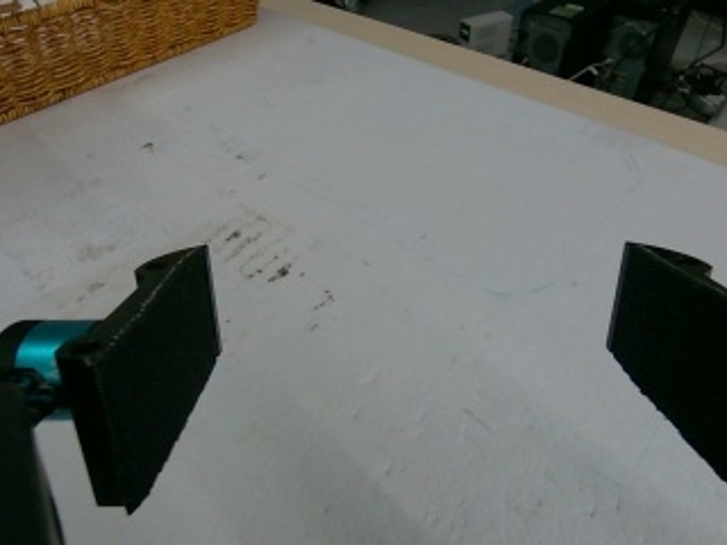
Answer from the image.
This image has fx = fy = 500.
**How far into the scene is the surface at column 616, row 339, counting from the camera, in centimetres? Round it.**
10 centimetres

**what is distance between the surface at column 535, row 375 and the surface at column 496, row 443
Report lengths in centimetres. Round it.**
4 centimetres

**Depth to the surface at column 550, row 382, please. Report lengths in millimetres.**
222 millimetres

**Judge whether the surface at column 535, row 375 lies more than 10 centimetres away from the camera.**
yes

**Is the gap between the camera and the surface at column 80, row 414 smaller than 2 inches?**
no

